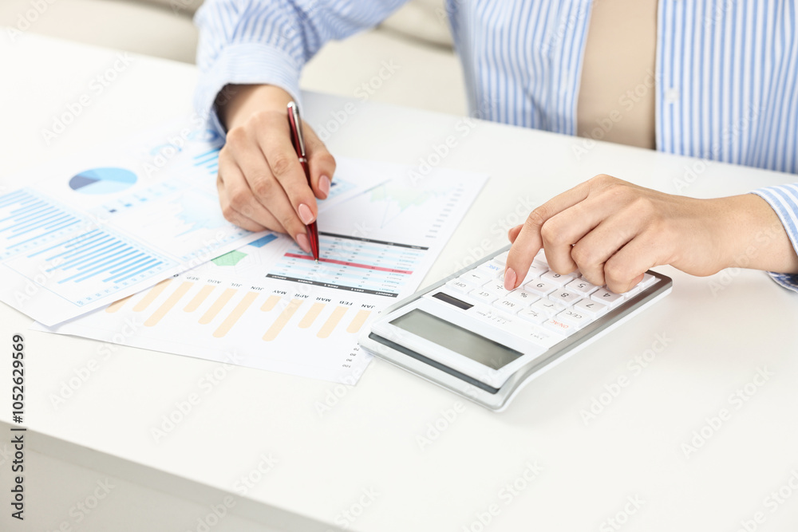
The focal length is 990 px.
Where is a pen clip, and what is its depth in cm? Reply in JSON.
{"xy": [297, 129], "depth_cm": 76.0}
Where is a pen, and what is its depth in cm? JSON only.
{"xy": [302, 160], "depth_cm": 76.5}
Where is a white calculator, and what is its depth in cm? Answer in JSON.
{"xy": [501, 325], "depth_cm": 62.0}
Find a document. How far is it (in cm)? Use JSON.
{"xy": [298, 289], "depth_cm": 67.0}
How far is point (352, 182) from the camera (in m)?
0.805
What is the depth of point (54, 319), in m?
0.641
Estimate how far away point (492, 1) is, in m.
0.966
